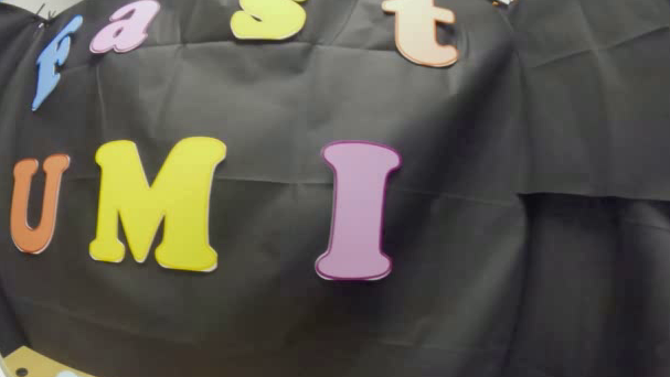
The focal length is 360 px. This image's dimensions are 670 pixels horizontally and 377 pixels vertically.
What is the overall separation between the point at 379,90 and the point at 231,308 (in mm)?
657

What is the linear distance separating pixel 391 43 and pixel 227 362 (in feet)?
3.182

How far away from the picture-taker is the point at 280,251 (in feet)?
2.486

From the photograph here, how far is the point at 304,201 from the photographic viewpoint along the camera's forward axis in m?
0.780

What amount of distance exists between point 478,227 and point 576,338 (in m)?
0.388

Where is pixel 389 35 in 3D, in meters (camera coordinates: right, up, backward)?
(0.135, 0.464, -0.870)

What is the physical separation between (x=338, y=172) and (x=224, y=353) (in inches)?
20.80

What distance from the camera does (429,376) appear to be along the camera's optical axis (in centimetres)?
76.0

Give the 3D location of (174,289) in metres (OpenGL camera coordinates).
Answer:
(-0.360, -0.236, -0.726)

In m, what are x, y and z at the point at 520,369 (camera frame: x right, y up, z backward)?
(0.492, -0.494, -0.737)

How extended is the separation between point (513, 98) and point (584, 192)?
0.368m

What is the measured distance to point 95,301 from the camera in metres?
0.700

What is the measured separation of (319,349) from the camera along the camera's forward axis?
0.741 meters

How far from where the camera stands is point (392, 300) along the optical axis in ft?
2.555

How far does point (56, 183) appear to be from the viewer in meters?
0.751

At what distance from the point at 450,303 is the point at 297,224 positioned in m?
0.423

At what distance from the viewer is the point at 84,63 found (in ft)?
2.652

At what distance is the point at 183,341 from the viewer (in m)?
0.711
